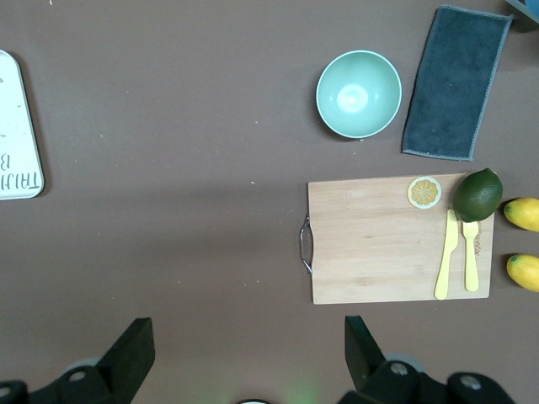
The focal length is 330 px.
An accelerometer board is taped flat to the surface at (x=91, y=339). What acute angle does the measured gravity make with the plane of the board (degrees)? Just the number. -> 90
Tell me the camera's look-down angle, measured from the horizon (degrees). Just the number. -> 79
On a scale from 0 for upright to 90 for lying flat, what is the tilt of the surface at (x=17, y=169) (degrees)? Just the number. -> 88
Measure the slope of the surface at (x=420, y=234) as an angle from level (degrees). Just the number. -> 0
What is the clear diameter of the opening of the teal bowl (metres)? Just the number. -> 0.127
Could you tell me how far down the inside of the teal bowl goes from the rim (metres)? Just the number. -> 0.029
